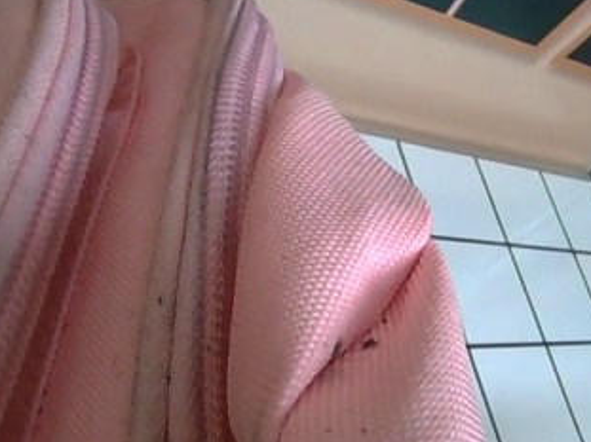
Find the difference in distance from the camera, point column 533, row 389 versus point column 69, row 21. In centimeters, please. 46.2cm.
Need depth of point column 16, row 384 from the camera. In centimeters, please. 10.7cm.
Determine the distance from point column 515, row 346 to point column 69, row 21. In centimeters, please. 54.6cm.
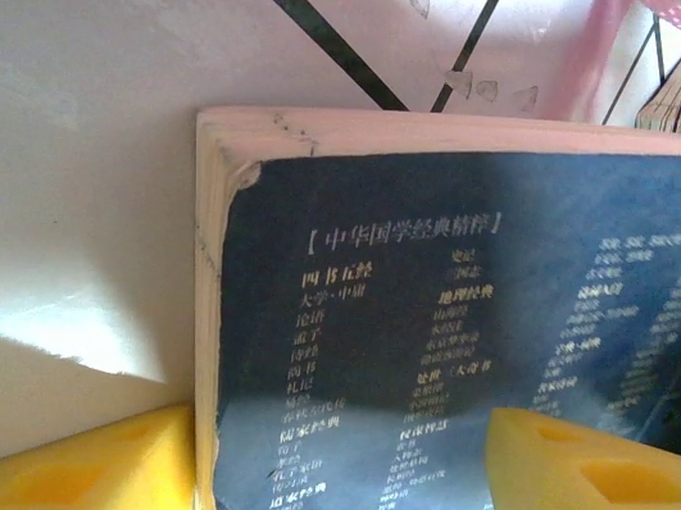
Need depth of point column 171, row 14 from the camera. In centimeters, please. 6.2cm.
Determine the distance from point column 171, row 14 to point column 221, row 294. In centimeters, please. 3.5cm.
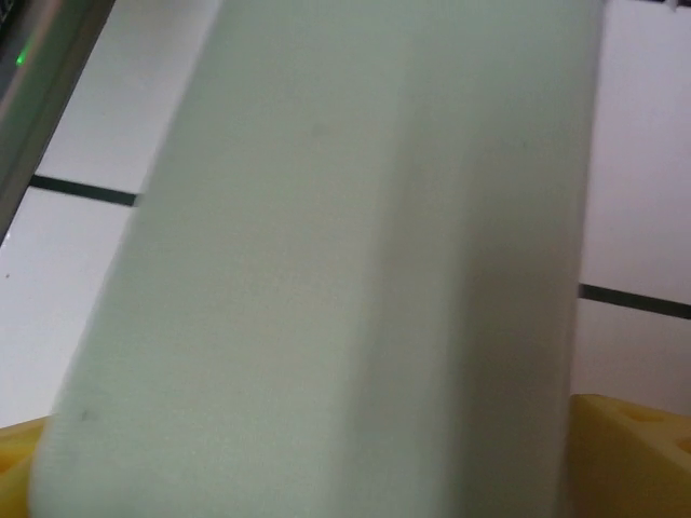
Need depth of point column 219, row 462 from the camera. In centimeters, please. 9.1cm.
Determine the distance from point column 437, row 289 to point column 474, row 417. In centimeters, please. 3.0cm.
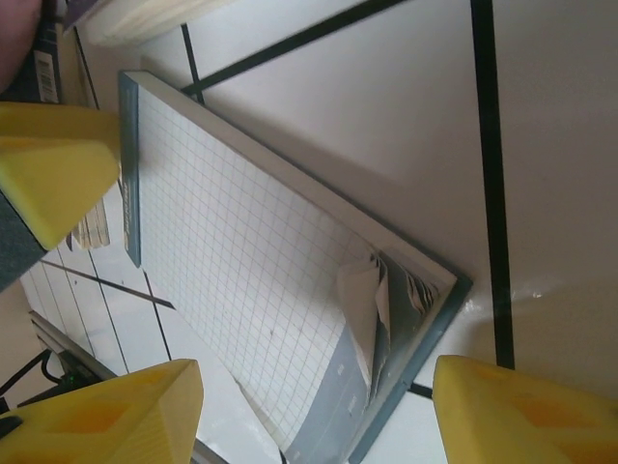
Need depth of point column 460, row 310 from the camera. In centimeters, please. 9.3cm.
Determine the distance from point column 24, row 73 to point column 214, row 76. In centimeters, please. 18.0cm.
